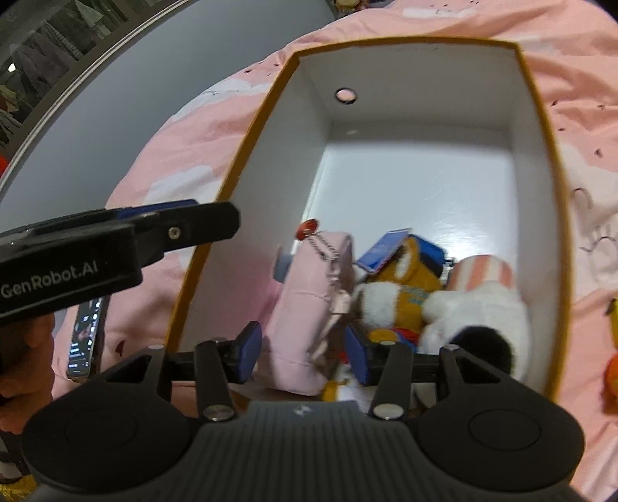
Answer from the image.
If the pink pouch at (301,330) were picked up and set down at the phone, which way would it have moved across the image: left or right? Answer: left
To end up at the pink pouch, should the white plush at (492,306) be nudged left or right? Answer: left
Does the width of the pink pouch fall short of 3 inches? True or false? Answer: True.
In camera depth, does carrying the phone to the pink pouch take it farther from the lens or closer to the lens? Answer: closer
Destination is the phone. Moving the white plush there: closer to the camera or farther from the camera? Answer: farther
